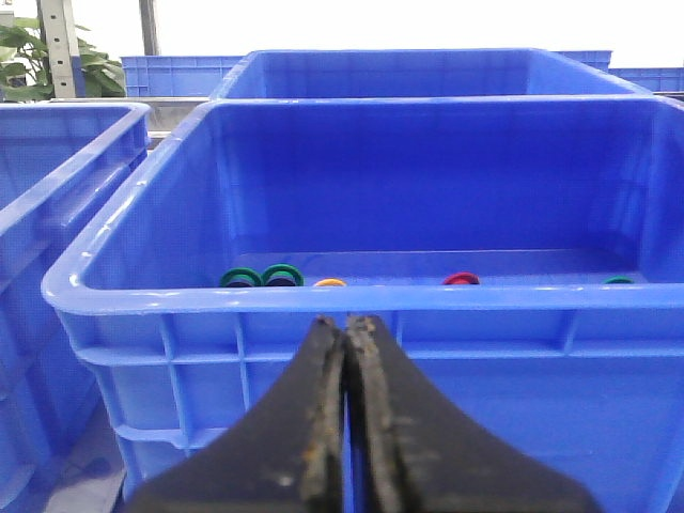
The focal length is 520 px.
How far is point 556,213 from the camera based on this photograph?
20.92 inches

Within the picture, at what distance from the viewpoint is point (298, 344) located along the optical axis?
0.718 feet

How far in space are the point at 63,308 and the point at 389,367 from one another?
6.11 inches

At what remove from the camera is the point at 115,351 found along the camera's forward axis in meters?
0.214

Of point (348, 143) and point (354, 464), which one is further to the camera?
point (348, 143)

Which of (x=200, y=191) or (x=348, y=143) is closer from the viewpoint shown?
(x=200, y=191)

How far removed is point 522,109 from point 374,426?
456mm

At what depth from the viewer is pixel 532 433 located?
244 millimetres

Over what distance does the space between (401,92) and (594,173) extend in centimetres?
36.2

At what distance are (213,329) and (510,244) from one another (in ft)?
1.333

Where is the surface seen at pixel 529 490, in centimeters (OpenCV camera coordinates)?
(2.1, 2.8, 5.8)

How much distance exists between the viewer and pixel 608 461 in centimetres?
25.4

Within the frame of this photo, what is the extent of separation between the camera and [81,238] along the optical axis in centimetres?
24.5

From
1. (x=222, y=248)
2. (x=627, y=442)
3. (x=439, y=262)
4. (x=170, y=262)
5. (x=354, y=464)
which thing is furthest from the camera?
(x=439, y=262)

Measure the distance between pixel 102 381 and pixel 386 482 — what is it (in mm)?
192

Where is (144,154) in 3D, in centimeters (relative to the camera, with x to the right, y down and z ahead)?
(-17.2, -6.8, 45.8)

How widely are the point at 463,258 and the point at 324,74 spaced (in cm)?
39.4

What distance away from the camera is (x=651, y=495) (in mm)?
267

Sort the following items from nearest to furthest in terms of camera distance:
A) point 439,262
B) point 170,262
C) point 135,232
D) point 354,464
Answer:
point 354,464, point 135,232, point 170,262, point 439,262

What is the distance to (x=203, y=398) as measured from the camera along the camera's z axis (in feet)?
0.749

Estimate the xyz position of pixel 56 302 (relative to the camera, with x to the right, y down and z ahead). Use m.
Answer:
(-0.109, 0.027, 0.202)

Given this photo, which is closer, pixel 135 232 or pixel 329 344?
pixel 329 344

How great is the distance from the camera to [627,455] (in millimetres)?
253
